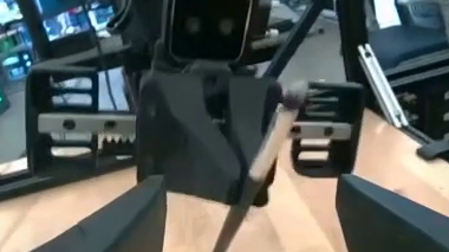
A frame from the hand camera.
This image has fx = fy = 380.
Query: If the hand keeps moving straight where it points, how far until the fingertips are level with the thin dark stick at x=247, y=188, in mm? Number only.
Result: 30
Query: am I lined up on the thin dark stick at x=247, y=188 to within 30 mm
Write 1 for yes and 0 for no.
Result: 1
